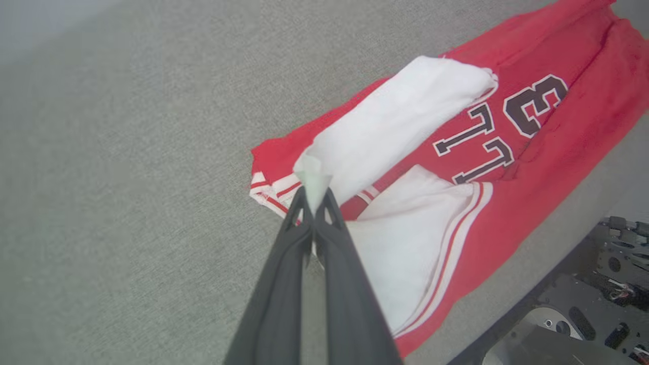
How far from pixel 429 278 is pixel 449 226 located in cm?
4.3

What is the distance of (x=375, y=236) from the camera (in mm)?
186

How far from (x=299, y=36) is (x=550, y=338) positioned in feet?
1.742

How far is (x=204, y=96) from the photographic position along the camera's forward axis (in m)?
0.230

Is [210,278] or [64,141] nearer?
[210,278]

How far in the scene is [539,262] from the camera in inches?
8.39

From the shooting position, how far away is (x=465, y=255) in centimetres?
19.3

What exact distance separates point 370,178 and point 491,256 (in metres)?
0.133

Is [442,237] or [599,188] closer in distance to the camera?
[442,237]

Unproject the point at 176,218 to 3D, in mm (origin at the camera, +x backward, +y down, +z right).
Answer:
(-198, 36, -121)

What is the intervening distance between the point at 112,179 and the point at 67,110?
0.331ft

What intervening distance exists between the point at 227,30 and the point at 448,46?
229mm

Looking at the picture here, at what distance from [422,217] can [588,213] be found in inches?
7.16

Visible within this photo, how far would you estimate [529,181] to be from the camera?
0.689 feet

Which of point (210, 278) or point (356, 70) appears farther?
point (356, 70)

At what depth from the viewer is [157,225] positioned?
19.6 cm

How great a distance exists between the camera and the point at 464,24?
25.6 cm

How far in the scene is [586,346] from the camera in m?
0.294

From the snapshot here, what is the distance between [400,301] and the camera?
0.592 feet

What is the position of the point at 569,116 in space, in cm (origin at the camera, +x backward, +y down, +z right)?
(-22.7, -5.5, 23.4)

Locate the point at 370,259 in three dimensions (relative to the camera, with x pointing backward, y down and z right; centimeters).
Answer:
(-18.0, 6.3, 3.3)
